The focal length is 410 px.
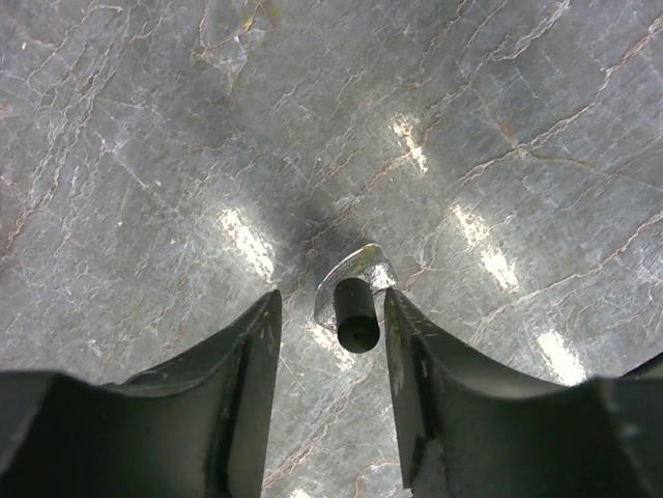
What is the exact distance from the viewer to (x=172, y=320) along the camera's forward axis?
0.668 ft

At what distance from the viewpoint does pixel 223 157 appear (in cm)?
18.4

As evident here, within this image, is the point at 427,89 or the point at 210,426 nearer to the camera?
the point at 210,426

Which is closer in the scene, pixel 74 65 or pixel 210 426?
pixel 210 426

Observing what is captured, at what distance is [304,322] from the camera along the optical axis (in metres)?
0.206

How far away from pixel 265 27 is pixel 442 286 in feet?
0.471

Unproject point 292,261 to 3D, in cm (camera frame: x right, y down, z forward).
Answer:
(-2.2, 0.6, 19.8)

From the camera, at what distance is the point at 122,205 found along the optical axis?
189 mm

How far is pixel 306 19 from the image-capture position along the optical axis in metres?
0.171

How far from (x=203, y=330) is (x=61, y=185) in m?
0.094

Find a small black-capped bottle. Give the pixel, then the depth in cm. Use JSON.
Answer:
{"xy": [354, 314], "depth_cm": 13.5}

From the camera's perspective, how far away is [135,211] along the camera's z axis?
18.9cm

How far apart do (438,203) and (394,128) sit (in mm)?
41

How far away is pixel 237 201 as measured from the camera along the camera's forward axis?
0.190 metres

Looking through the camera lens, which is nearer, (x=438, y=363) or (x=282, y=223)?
(x=438, y=363)

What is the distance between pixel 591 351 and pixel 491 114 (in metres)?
0.136

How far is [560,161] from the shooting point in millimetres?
188

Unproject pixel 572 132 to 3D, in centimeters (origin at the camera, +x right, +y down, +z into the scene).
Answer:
(10.8, -5.4, 18.5)
